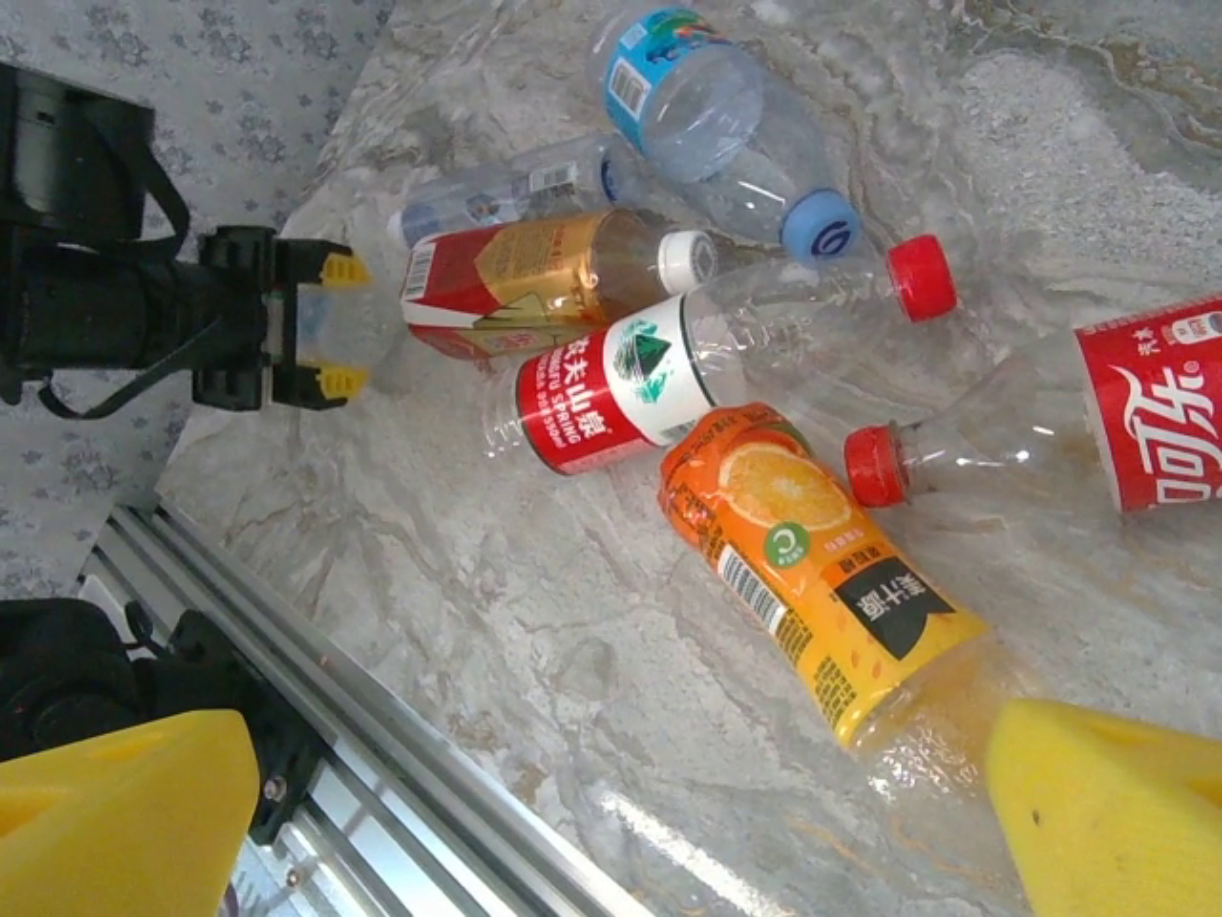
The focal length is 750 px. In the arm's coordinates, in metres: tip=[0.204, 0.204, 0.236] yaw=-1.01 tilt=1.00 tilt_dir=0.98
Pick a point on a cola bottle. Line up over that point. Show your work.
Cola bottle: at (1146, 402)
Spot straight below the gripper: (936, 772)
Offset right in the image ~ 0.081 m
Offset up in the image ~ 0.095 m
Image right, in the arm's axes = (cos(yaw), sin(yaw)) = (cos(-1.01), sin(-1.01)) = (0.532, -0.847)
Image up, in the arm's axes = (-sin(yaw), cos(yaw)) = (0.847, 0.532)
Move = offset right * image right + offset up * image up = 0.081 * (0.532, -0.847) + 0.095 * (0.847, 0.532) = (0.124, -0.018) m
Target = tip + move = (0.204, 0.204) + (0.124, -0.018) = (0.328, 0.186) m
Distance to move = sqrt(0.124**2 + (-0.018)**2) = 0.125 m
Already lined up (within 0.02 m)? 0.125 >= 0.02, so no
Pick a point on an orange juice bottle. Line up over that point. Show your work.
Orange juice bottle: at (823, 574)
Spot straight below the gripper: (936, 772)
Offset right in the image ~ -0.020 m
Offset up in the image ~ 0.062 m
Image right, in the arm's axes = (cos(yaw), sin(yaw)) = (cos(-1.01), sin(-1.01)) = (0.532, -0.847)
Image up, in the arm's axes = (-sin(yaw), cos(yaw)) = (0.847, 0.532)
Move = offset right * image right + offset up * image up = -0.020 * (0.532, -0.847) + 0.062 * (0.847, 0.532) = (0.042, 0.050) m
Target = tip + move = (0.204, 0.204) + (0.042, 0.050) = (0.246, 0.254) m
Distance to move = sqrt(0.042**2 + 0.050**2) = 0.065 m
Already lined up (within 0.02 m)? 0.065 >= 0.02, so no
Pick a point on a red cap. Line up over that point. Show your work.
Red cap: at (923, 279)
Spot straight below the gripper: (936, 772)
Offset right in the image ~ 0.029 m
Offset up in the image ~ 0.173 m
Image right, in the arm's axes = (cos(yaw), sin(yaw)) = (cos(-1.01), sin(-1.01)) = (0.532, -0.847)
Image up, in the arm's axes = (-sin(yaw), cos(yaw)) = (0.847, 0.532)
Move = offset right * image right + offset up * image up = 0.029 * (0.532, -0.847) + 0.173 * (0.847, 0.532) = (0.162, 0.067) m
Target = tip + move = (0.204, 0.204) + (0.162, 0.067) = (0.366, 0.271) m
Distance to move = sqrt(0.162**2 + 0.067**2) = 0.175 m
Already lined up (within 0.02 m)? 0.175 >= 0.02, so no
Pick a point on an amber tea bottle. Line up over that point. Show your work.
Amber tea bottle: at (533, 279)
Spot straight below the gripper: (936, 772)
Offset right in the image ~ -0.143 m
Offset up in the image ~ 0.234 m
Image right, in the arm's axes = (cos(yaw), sin(yaw)) = (cos(-1.01), sin(-1.01)) = (0.532, -0.847)
Image up, in the arm's axes = (-sin(yaw), cos(yaw)) = (0.847, 0.532)
Move = offset right * image right + offset up * image up = -0.143 * (0.532, -0.847) + 0.234 * (0.847, 0.532) = (0.122, 0.246) m
Target = tip + move = (0.204, 0.204) + (0.122, 0.246) = (0.326, 0.450) m
Distance to move = sqrt(0.122**2 + 0.246**2) = 0.275 m
Already lined up (within 0.02 m)? 0.275 >= 0.02, so no
